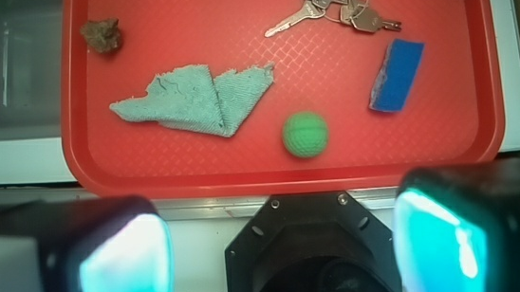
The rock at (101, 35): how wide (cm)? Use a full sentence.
The real-world width of the rock at (101, 35) is close to 3.2 centimetres.

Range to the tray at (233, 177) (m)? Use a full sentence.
The estimated depth of the tray at (233, 177) from the camera is 0.286 metres.

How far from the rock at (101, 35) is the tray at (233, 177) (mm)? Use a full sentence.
The segment joining the tray at (233, 177) and the rock at (101, 35) has a length of 174 millimetres.

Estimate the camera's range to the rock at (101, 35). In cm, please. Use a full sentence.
Relative to the camera, the rock at (101, 35) sits at a depth of 27.2 centimetres.

